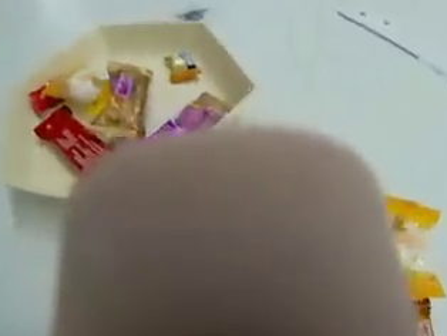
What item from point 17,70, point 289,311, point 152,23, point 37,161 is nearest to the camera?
point 289,311

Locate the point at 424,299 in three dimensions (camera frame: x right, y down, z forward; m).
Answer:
(0.111, 0.076, 0.129)

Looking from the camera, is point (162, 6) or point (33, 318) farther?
point (162, 6)

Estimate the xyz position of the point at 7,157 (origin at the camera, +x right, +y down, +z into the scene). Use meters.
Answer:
(-0.162, -0.006, 0.184)

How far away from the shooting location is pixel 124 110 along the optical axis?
20.8 cm

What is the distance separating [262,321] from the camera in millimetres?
129

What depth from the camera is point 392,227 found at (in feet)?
0.509

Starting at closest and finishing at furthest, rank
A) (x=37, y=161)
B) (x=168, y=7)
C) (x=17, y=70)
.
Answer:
(x=37, y=161)
(x=17, y=70)
(x=168, y=7)

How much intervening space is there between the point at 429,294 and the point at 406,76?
0.224 m

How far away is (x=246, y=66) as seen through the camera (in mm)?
268

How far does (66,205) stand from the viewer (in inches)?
7.27

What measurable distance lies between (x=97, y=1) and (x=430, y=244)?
0.528 m

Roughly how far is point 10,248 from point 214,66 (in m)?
0.217

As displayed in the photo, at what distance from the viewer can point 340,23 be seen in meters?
0.321

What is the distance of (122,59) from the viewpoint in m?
0.281

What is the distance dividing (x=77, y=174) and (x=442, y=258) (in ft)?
0.842

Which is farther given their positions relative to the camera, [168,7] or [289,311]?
[168,7]

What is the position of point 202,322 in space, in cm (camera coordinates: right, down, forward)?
(-1.0, 7.3, 13.0)

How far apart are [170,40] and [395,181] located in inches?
9.22

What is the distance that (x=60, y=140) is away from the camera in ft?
0.670

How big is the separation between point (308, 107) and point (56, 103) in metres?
0.220

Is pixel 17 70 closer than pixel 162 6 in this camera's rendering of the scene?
Yes

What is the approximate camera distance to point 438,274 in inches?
5.82
